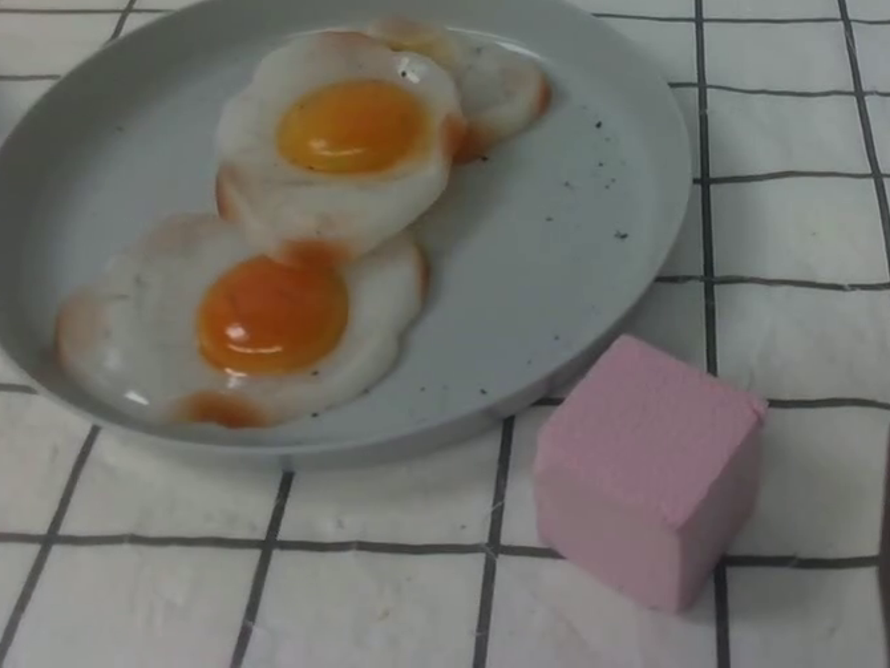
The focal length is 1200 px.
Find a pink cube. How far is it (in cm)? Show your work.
Pixel: (646, 477)
Endpoints: (589, 570), (703, 374)
Apparent span = √((703 − 589)² + (570 − 374)²) = 227 px
Real span ≈ 4.7 cm
Distance from the camera = focal length × real span / apparent span = 1200 × 4.7 / 227 = 24.8 cm
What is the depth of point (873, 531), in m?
0.257
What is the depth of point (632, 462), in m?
0.230
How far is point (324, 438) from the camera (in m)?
0.277
